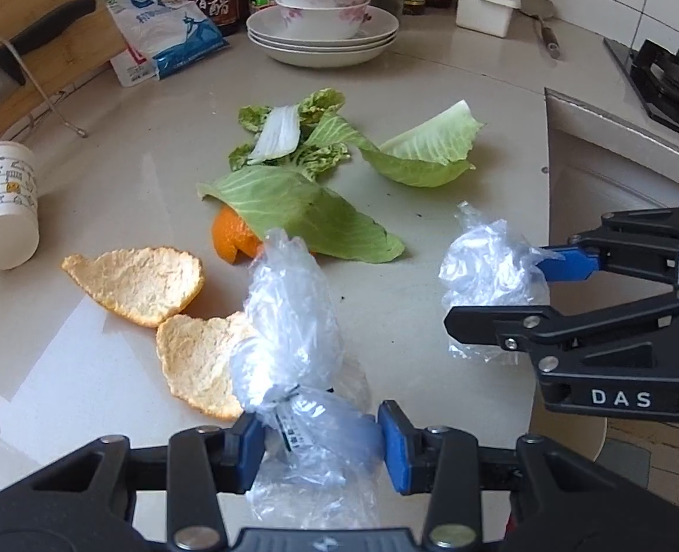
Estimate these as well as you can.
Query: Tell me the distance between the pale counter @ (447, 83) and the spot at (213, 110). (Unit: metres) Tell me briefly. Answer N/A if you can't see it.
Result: Somewhere around 0.263 metres.
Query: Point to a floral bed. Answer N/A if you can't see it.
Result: N/A
